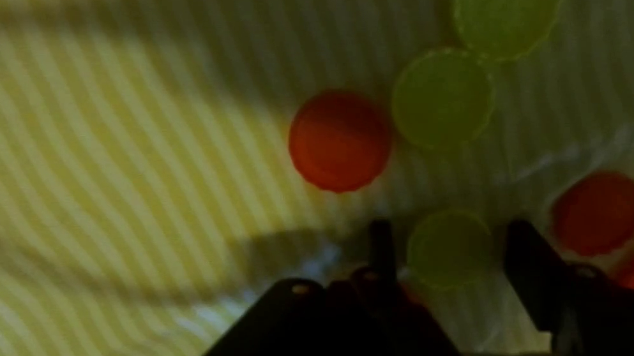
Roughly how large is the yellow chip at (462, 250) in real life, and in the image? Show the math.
True size ≈ 3.1 cm
Endpoints: (407, 250), (495, 250)
Size in pixels = 495 − 407 = 88 px
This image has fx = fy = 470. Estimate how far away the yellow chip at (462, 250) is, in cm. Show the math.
Distance = focal length × true size ÷ size in pixels = 470 × 3.1 ÷ 88 = 16.6 cm
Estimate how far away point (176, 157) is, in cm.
14.4
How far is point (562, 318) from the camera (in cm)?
12.2
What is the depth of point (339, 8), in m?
0.130
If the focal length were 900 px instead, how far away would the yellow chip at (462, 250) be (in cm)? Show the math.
Distance = focal length × true size ÷ size in pixels = 900 × 3.1 ÷ 88 = 31.7 cm
